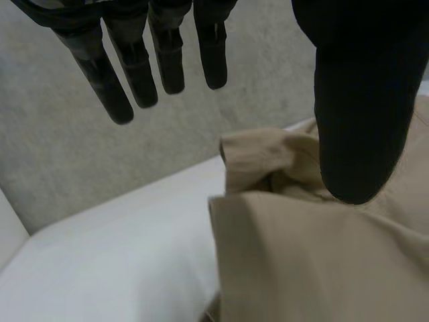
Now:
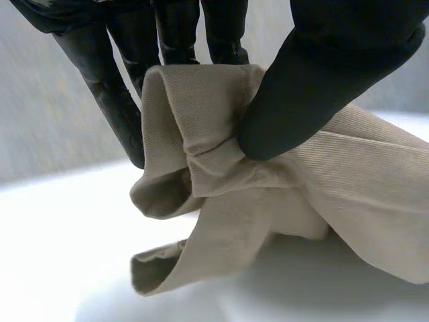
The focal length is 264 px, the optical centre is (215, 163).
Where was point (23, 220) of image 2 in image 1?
[105, 237]
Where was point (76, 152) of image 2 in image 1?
[129, 172]
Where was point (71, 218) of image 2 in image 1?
[144, 230]
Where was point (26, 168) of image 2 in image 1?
[91, 193]
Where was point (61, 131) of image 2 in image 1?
[114, 156]
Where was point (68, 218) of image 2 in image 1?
[141, 230]
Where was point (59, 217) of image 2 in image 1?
[134, 230]
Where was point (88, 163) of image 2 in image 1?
[141, 180]
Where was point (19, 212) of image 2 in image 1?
[99, 231]
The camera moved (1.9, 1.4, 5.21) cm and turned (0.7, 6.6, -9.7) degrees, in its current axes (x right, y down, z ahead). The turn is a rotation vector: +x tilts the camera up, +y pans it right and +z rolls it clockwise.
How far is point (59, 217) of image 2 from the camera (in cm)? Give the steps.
In image 1: (134, 230)
Lens distortion: small
With the camera's turn undone = (134, 230) rotated by (-0.7, -6.6, 9.7) degrees = (88, 219)
Disparity in x = 88 - 59 = 29 px
Pixels from centre = 88 - 215 = -127 px
Depth = (focal length × move right - pixels from centre × move ahead) / disparity = (264 × 1.9 - (-127) × 5.21) / 29 = (501.6 - (-661.67)) / 29 = 1163.27 / 29 = 40.1 cm
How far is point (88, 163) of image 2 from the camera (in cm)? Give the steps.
In image 1: (141, 180)
Lens distortion: small
With the camera's turn undone = (141, 180) rotated by (-0.7, -6.6, 9.7) degrees = (105, 168)
Disparity in x = 105 - 88 = 17 px
Pixels from centre = 105 - 215 = -110 px
Depth = (focal length × move right - pixels from centre × move ahead) / disparity = (264 × 1.9 - (-110) × 5.21) / 17 = (501.6 - (-573.1)) / 17 = 1074.7 / 17 = 63.2 cm
